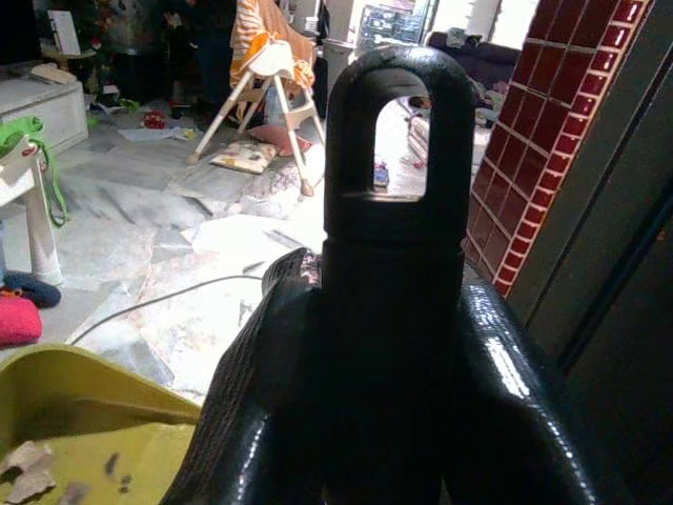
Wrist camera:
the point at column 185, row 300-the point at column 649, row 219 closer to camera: point at column 649, row 219
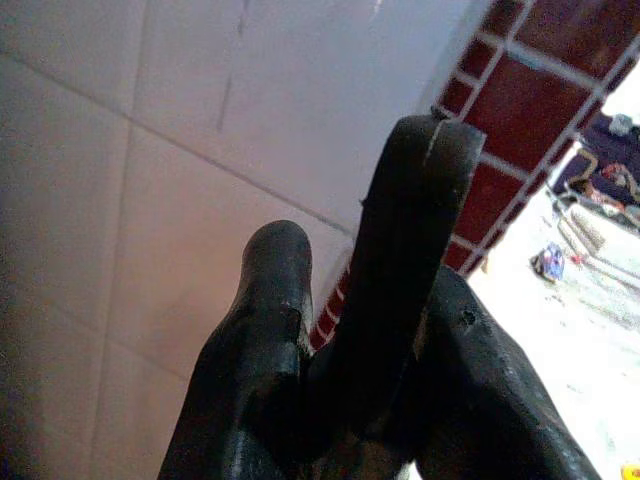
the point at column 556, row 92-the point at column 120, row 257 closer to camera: point at column 556, row 92
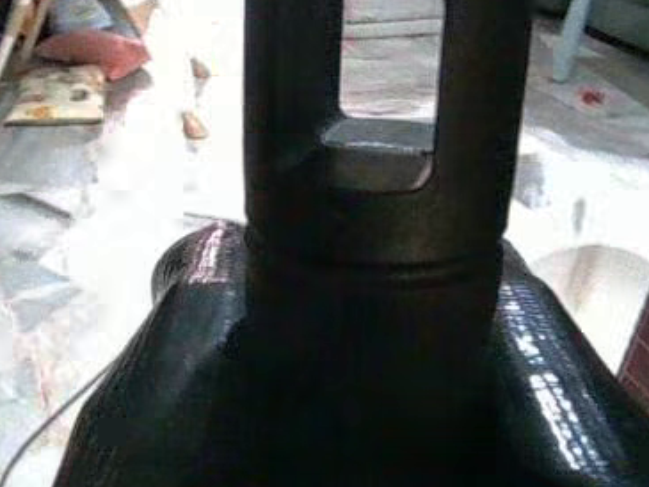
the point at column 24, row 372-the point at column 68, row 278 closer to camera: point at column 24, row 372
